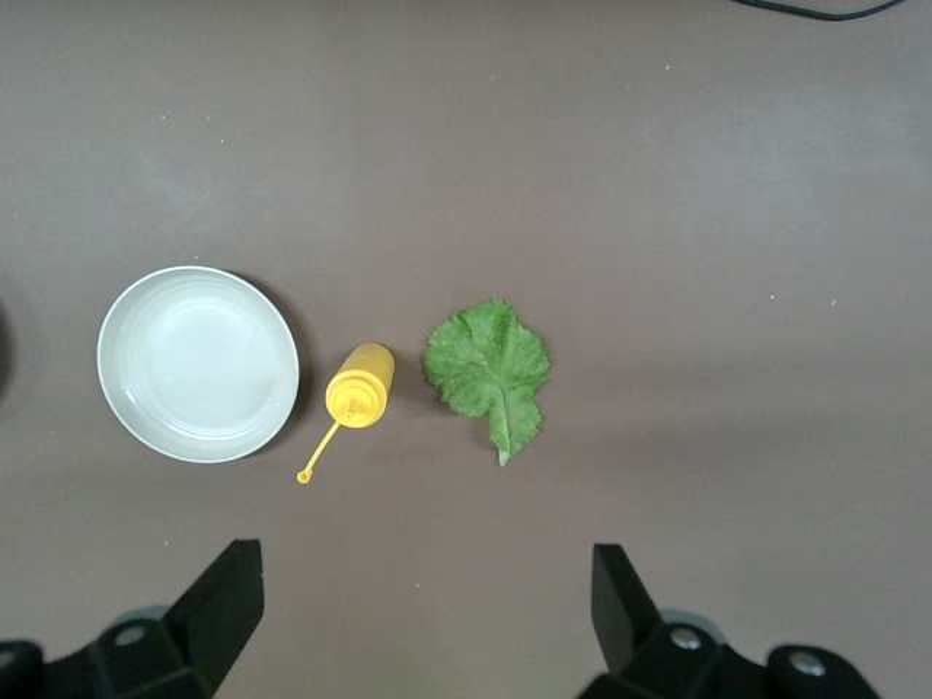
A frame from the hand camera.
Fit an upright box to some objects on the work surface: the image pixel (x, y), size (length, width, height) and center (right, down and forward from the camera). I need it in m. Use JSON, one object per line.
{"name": "yellow squeeze bottle", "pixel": [357, 396], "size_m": [0.098, 0.045, 0.149], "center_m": [-0.093, 0.048, 0.510]}
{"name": "green leaf", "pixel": [481, 360], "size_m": [0.143, 0.108, 0.037], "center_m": [0.030, 0.024, 0.563]}
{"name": "white plate", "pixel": [195, 363], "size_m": [0.194, 0.191, 0.021], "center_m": [-0.267, 0.016, 0.568]}

